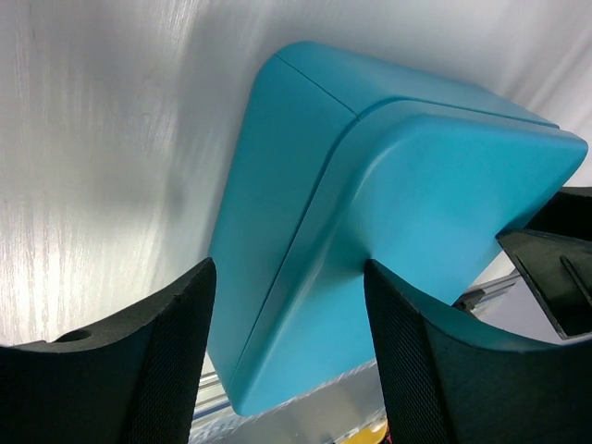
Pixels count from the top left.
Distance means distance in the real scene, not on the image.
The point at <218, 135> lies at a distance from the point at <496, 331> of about 11.8 cm.
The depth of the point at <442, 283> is 21.7 cm.
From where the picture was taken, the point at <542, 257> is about 20.8 cm away.
